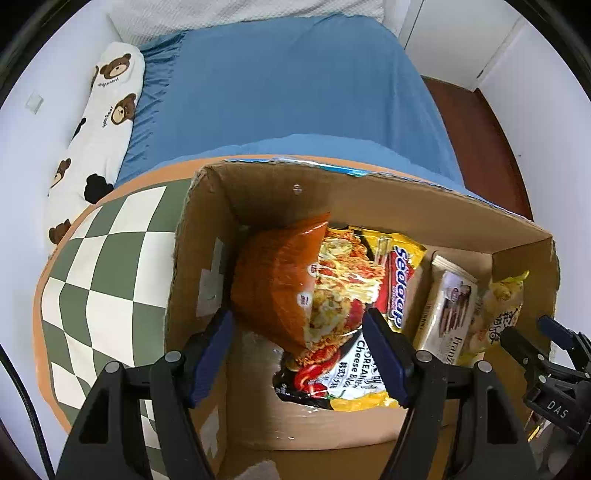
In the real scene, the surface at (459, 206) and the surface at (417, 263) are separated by 0.08 m, point to point.
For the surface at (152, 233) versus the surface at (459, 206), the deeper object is the surface at (152, 233).
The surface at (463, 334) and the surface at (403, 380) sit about 0.18 m from each other.
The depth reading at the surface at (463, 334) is 0.17 m.
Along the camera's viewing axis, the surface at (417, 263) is 0.18 m out.
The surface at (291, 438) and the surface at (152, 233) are 0.26 m apart.
